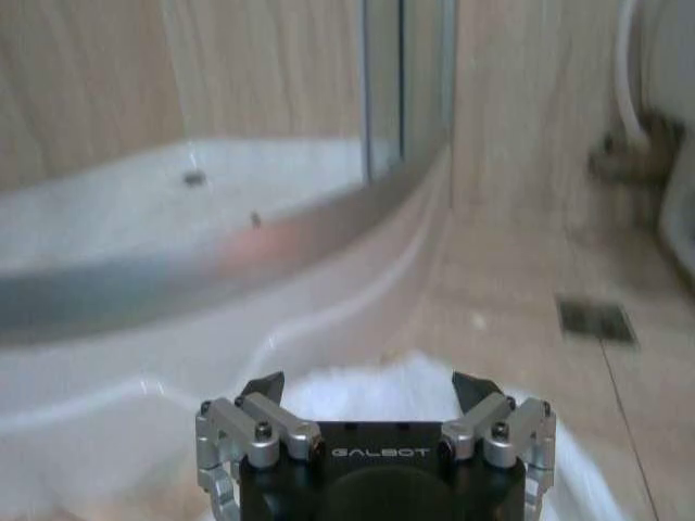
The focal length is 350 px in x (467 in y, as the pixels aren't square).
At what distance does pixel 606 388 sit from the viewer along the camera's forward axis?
458 mm

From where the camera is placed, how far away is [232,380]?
415 mm

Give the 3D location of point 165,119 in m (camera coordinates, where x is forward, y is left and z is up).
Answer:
(1.127, 0.598, 0.345)

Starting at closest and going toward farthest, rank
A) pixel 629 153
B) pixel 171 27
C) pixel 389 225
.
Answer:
pixel 389 225
pixel 629 153
pixel 171 27

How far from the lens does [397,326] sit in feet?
1.862

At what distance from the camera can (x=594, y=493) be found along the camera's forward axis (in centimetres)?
26.4

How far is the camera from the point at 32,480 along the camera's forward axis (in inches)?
15.71

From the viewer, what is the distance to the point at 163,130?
44.22 inches

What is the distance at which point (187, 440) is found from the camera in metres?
0.411

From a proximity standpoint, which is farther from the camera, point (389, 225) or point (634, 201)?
point (634, 201)

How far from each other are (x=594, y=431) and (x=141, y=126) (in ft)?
3.960

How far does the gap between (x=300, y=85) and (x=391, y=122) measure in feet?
1.730

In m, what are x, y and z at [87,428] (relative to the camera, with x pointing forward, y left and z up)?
(0.388, 0.294, -0.137)

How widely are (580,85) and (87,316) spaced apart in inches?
36.52

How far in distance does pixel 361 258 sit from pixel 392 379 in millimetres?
171

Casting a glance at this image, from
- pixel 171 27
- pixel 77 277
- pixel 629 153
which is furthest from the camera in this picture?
pixel 171 27

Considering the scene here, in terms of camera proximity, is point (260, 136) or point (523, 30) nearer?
point (523, 30)

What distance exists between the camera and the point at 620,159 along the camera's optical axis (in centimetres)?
76.8

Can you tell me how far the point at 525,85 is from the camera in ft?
2.625

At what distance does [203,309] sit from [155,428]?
0.115 m

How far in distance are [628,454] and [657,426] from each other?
0.058 metres

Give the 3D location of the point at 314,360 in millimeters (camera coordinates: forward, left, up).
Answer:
(457, 49, -94)

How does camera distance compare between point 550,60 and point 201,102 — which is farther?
point 201,102
